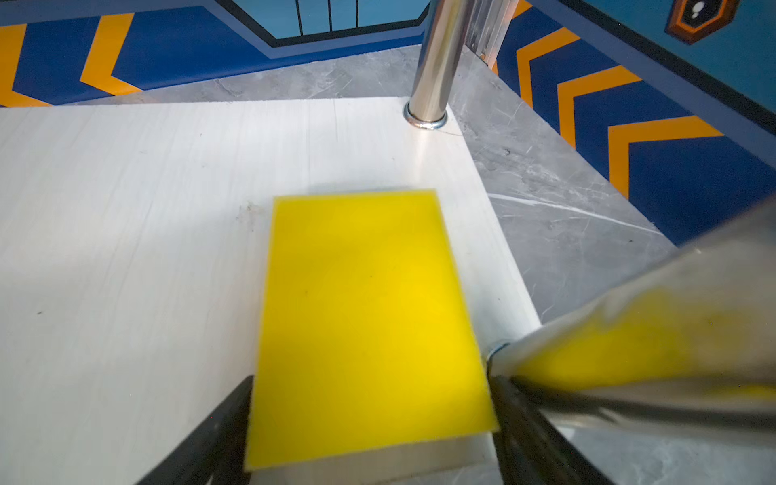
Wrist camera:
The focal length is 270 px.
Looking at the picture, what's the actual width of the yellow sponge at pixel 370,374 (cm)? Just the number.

6.9

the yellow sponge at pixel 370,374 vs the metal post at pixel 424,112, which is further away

metal post

